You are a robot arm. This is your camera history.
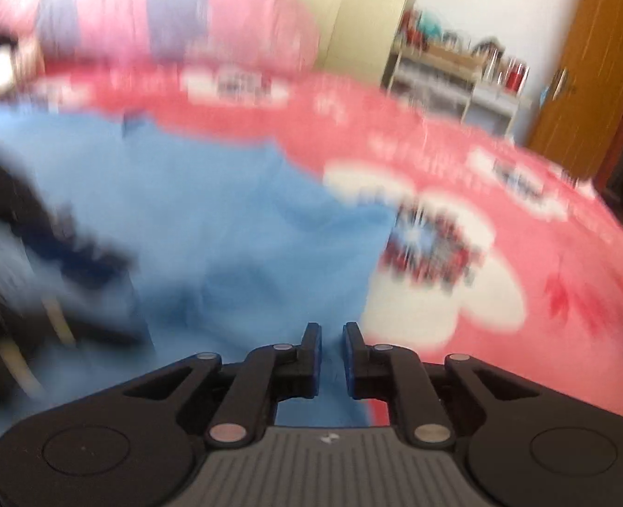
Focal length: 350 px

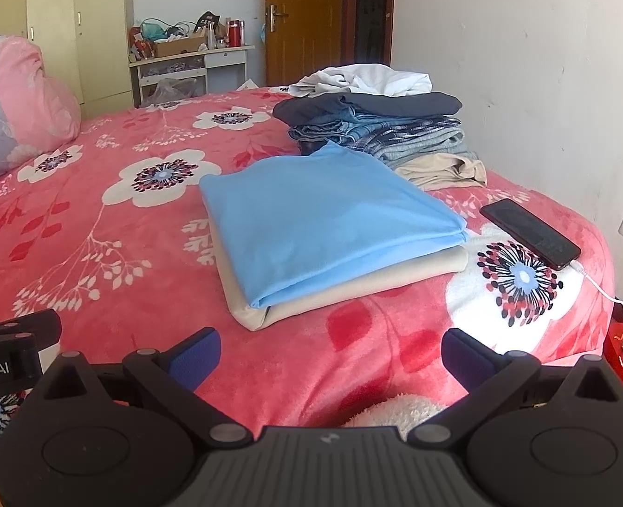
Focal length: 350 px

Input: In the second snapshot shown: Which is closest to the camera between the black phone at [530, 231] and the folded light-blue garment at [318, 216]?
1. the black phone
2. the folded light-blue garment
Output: 2
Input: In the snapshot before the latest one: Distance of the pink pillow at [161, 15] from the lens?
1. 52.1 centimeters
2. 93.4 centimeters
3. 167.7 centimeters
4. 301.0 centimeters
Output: 1
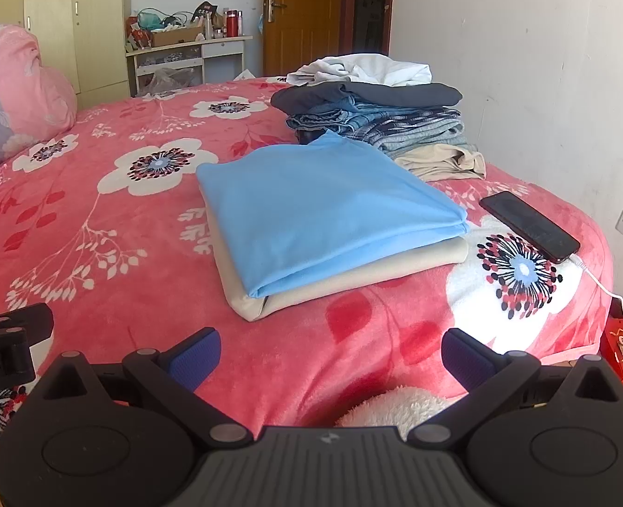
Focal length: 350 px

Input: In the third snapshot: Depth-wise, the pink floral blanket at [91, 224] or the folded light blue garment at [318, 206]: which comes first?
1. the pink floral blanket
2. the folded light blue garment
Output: 2
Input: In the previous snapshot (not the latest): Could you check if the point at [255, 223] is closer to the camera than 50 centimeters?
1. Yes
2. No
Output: 1
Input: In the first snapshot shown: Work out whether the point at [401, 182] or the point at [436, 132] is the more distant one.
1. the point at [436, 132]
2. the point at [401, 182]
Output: 1
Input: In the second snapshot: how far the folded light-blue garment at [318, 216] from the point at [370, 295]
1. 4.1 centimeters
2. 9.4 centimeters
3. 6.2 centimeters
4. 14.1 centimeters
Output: 2
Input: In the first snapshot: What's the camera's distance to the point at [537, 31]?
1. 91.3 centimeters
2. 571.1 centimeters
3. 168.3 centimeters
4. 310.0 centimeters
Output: 3
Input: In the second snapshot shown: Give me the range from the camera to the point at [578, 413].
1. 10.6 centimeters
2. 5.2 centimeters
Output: 2
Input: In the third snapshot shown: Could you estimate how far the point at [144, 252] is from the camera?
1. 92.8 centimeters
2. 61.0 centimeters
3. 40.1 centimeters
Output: 3
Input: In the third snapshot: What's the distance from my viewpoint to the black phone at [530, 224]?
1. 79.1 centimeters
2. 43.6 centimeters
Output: 2
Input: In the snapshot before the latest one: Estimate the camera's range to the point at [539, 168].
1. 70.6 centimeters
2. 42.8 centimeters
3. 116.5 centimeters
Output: 3
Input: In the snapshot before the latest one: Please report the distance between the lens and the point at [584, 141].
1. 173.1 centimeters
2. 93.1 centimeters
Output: 2
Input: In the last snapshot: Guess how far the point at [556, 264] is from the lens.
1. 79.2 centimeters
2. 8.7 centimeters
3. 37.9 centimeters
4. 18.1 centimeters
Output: 3
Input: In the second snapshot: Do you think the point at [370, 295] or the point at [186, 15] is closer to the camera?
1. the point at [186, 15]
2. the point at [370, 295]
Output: 2
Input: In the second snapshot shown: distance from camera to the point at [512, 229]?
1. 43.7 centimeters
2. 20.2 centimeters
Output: 1
